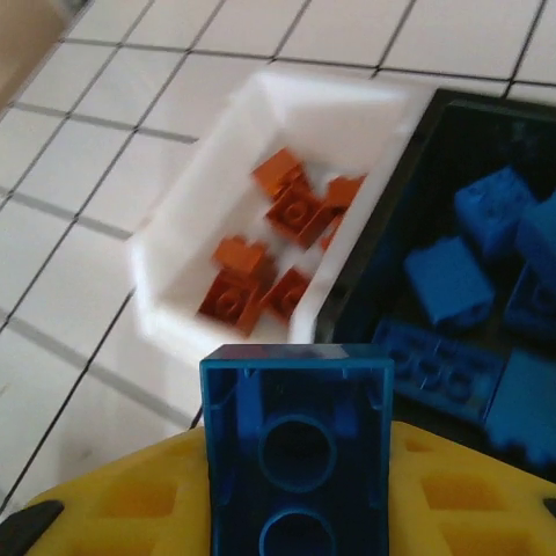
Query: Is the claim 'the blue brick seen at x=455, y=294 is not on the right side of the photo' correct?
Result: No.
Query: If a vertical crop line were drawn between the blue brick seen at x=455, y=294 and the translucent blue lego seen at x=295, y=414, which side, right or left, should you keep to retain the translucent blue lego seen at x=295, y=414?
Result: Left.
